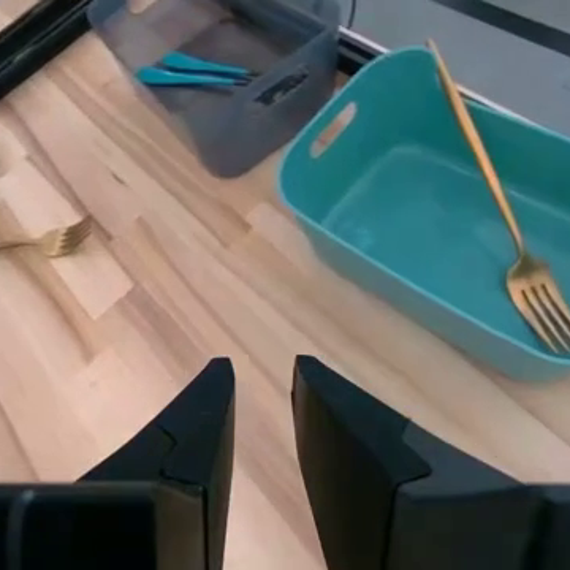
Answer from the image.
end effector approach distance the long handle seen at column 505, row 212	0.214 m
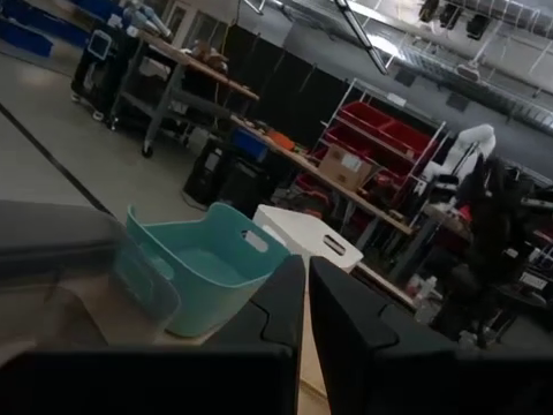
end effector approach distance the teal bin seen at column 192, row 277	0.190 m
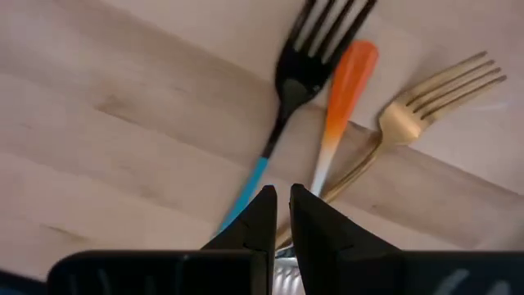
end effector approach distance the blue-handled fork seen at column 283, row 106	0.029 m
